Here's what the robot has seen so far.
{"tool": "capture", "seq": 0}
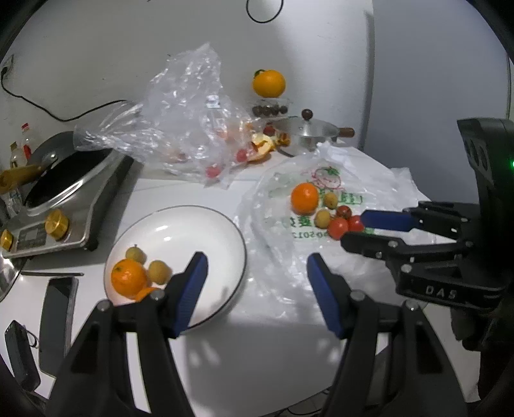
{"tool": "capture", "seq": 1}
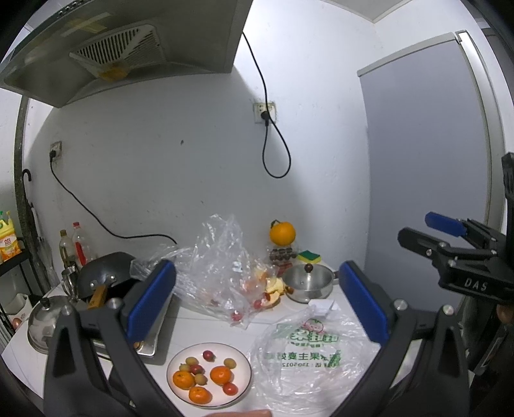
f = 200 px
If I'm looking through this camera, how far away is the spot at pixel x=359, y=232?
It's 93.4 cm away.
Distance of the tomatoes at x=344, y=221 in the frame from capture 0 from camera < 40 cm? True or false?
true
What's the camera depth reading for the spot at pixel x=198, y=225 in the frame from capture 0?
It's roughly 25.6 cm from the lens.
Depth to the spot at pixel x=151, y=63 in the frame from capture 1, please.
Around 53.7 cm.
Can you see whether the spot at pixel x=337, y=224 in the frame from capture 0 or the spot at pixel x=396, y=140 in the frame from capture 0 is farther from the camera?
The spot at pixel x=396, y=140 in the frame from capture 0 is further away.
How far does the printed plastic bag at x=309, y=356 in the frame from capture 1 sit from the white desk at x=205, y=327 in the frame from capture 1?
Approximately 28.4 cm.
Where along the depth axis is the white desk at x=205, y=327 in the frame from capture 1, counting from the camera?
I'd estimate 45.8 cm.
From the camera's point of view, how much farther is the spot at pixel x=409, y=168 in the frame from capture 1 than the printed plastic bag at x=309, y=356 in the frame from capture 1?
I'd say 13.2 cm.
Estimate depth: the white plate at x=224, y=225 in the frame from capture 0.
Looks like 24.2 cm.
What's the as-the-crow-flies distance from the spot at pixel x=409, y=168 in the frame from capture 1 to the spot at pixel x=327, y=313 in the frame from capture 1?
I'd say 49.9 cm.
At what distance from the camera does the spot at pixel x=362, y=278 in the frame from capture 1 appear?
I'd estimate 8.7 cm.
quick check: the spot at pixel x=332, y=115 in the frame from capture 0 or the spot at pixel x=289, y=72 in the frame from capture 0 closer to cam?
The spot at pixel x=289, y=72 in the frame from capture 0, I think.
